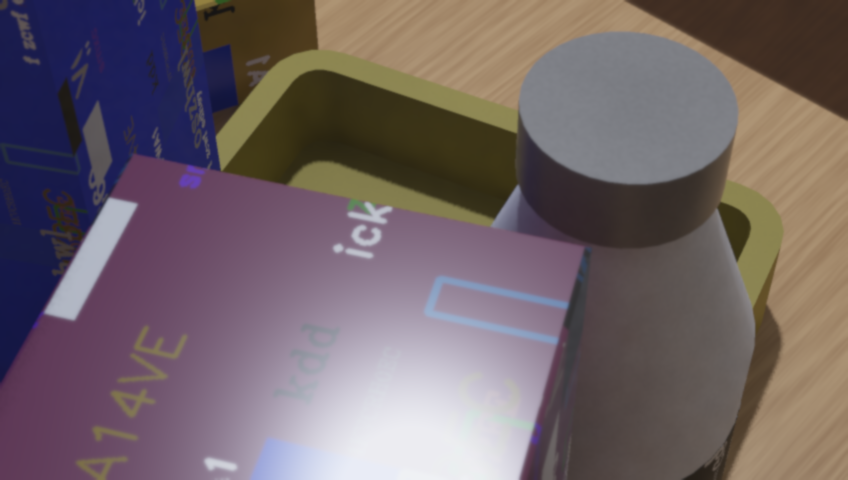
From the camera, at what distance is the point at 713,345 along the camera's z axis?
0.761ft

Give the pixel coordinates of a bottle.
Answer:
(654,240)

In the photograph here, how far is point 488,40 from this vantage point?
0.452 m

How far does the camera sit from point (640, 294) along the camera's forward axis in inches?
8.70

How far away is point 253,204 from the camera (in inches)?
7.79

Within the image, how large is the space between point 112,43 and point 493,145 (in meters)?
0.171

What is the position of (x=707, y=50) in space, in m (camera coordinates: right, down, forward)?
(0.082, -0.055, 0.449)

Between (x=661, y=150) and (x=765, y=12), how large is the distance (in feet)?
5.638

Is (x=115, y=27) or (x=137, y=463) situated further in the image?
(x=115, y=27)

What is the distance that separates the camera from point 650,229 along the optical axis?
21.1 cm

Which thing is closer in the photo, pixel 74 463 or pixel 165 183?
pixel 74 463

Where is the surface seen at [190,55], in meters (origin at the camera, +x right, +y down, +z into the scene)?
(-0.041, -0.032, 0.273)

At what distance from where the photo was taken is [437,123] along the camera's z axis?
15.66 inches

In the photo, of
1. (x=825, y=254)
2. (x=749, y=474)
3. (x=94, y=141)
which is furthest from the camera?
(x=825, y=254)

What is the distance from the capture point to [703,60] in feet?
0.720

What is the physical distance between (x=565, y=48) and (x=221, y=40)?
0.209m

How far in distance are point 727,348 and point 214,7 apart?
213 mm

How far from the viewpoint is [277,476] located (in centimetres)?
17.1
